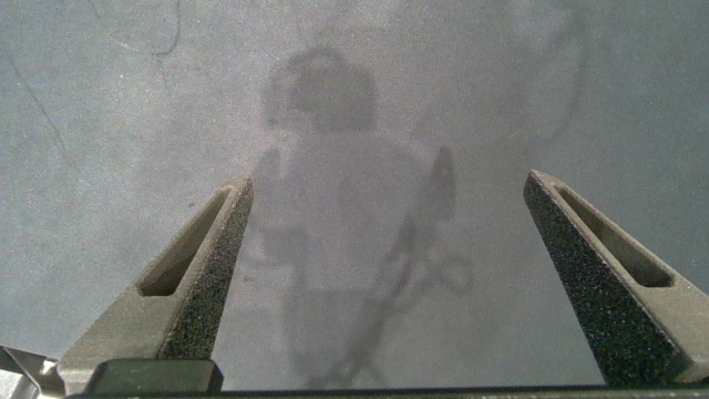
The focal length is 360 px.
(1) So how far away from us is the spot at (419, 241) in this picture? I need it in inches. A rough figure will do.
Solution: 9
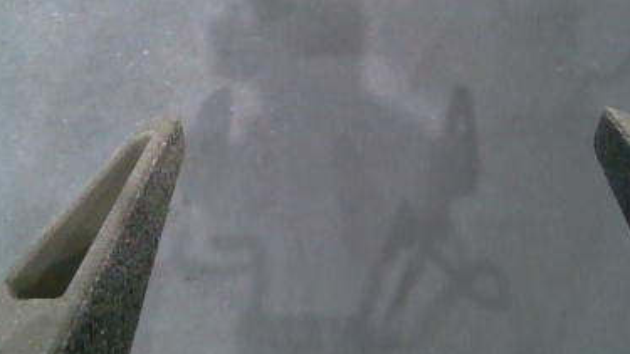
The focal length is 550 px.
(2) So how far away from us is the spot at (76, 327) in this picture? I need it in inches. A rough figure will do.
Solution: 3
